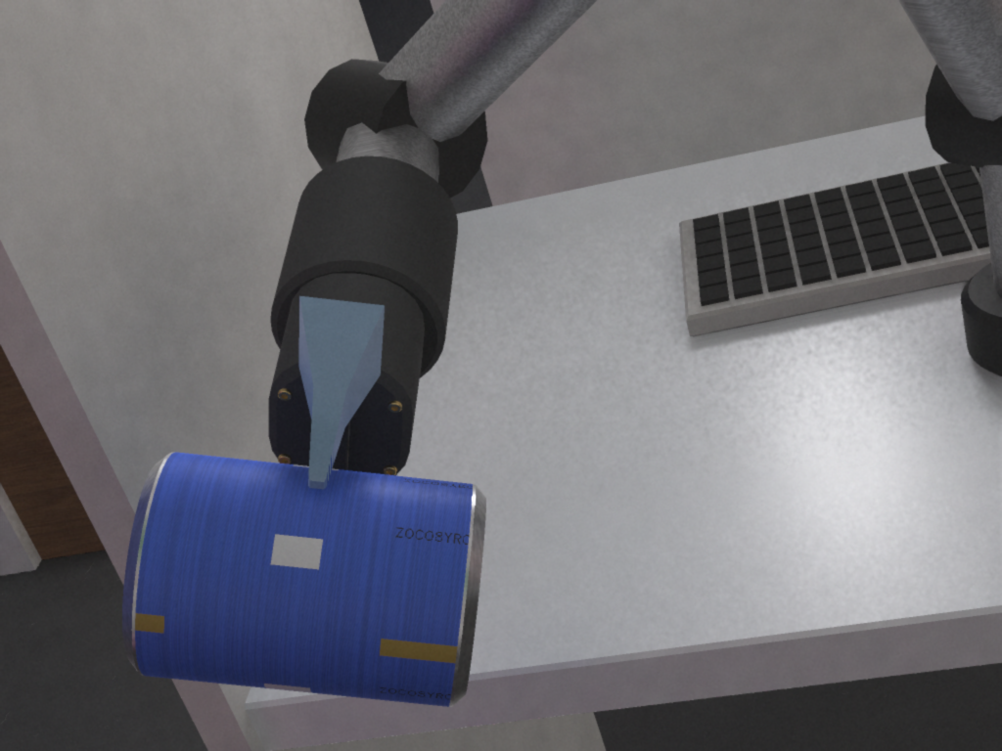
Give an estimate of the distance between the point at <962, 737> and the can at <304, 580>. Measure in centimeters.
110.6
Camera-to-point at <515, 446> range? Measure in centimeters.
77.5
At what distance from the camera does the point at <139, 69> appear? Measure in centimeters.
66.1
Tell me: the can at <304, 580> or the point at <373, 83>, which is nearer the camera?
can at <304, 580>
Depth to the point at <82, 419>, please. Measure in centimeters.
56.5
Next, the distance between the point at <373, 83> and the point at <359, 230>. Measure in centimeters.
11.6
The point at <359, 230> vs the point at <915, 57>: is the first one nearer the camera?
yes
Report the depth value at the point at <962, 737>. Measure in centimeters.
139.4
